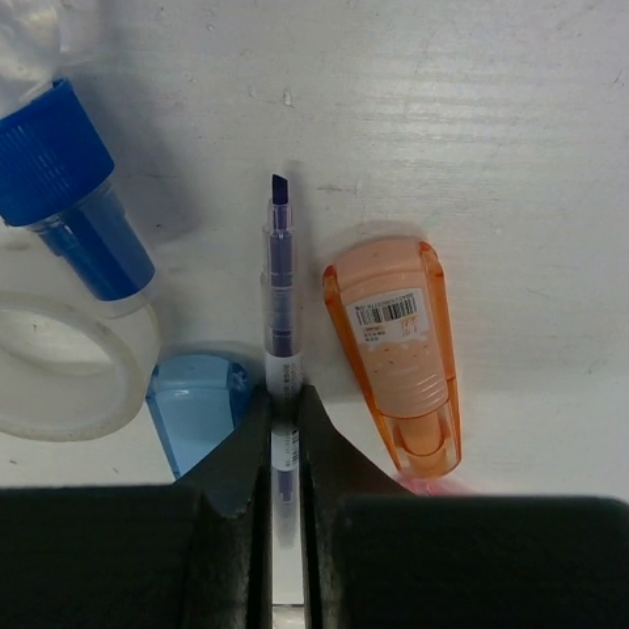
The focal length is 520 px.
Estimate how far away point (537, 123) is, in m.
0.103
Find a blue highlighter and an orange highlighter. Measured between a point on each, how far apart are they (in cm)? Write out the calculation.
Blue highlighter: pixel (199, 392), depth ≈ 13.1 cm
Orange highlighter: pixel (383, 285), depth ≈ 11.1 cm
Difference in the image plane ≈ 5.0 cm
Depth difference = 13.1 - 11.1 = 2.0 cm
Distance = √(difference in the image plane² + depth difference²) = √(5.0² + 2.0²) = 5.4 cm
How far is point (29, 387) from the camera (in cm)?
13.8
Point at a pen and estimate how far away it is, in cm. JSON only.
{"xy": [285, 376], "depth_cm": 13.3}
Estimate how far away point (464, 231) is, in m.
0.118
